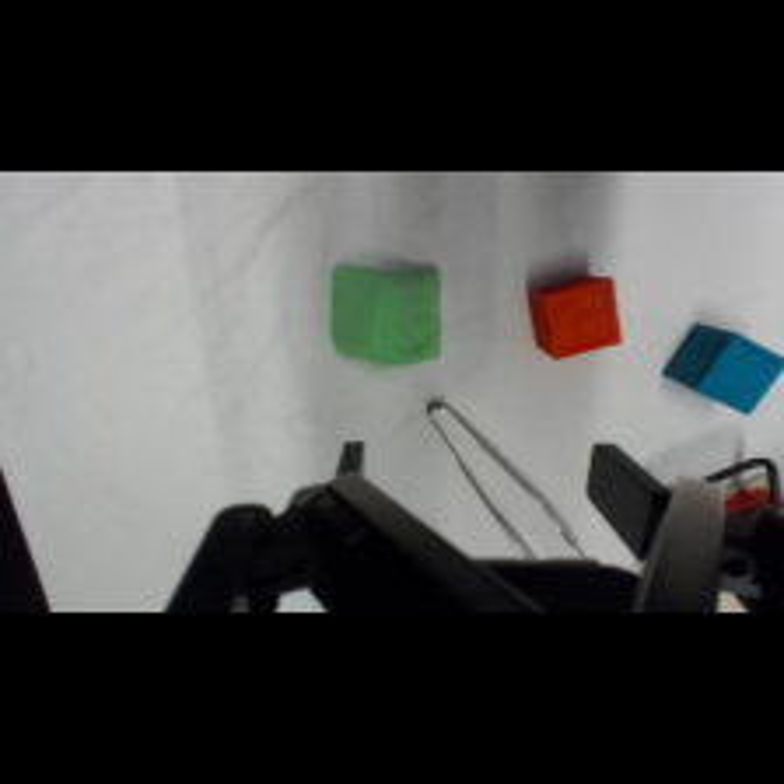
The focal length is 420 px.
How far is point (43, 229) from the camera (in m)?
0.378
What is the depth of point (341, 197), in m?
0.371
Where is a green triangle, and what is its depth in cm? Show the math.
Location: (386, 313)
Edge pixels: (330, 311), (439, 311)
Apparent size = 439 − 330 = 109 px
Physical size ≈ 9.9 cm
Depth = focal length × physical size ÷ apparent size = 420 × 9.9 ÷ 109 = 38.1 cm
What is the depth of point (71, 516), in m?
0.466
